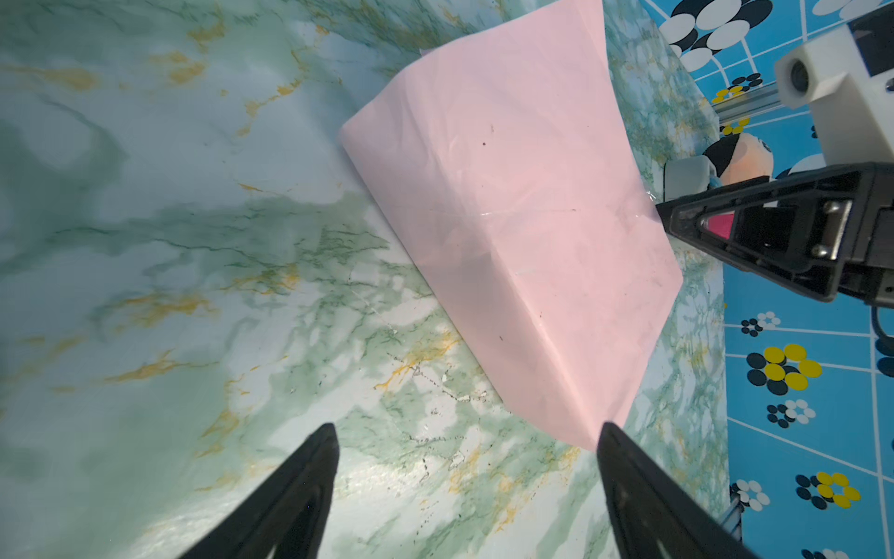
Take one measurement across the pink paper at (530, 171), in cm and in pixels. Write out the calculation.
Actual size ~ 20.4 cm
Edge pixels: (452, 41), (646, 362)
Size in the image = sqrt((646 - 452)**2 + (362 - 41)**2) = 375 px
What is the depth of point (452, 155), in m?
0.130
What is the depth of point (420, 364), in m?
0.193
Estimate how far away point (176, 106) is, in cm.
12.9
